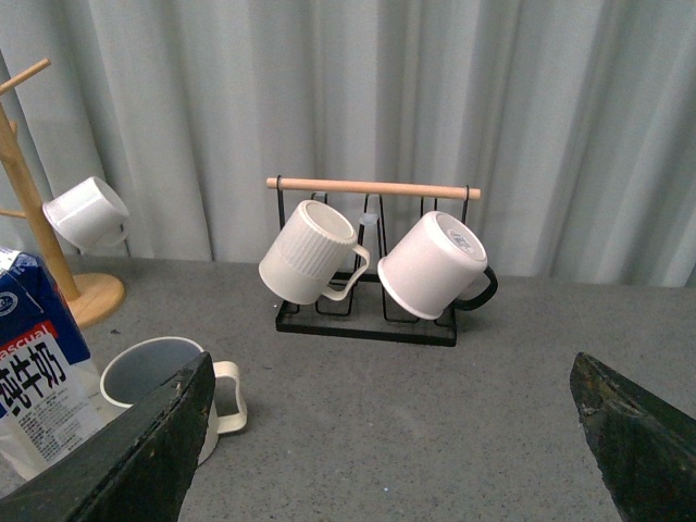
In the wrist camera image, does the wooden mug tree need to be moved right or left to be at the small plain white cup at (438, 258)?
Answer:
Right.
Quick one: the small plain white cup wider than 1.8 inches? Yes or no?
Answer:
Yes.
